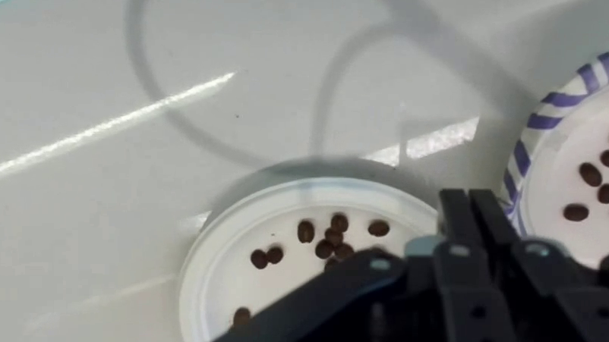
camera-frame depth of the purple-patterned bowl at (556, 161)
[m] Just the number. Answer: 0.242
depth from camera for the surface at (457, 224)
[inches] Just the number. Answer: 5.5
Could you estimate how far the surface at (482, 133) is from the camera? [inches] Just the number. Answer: 9.5
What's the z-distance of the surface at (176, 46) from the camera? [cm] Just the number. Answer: 24.0
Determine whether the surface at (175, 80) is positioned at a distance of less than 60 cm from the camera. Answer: yes
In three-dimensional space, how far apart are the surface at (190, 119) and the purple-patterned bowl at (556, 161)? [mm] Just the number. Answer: 164
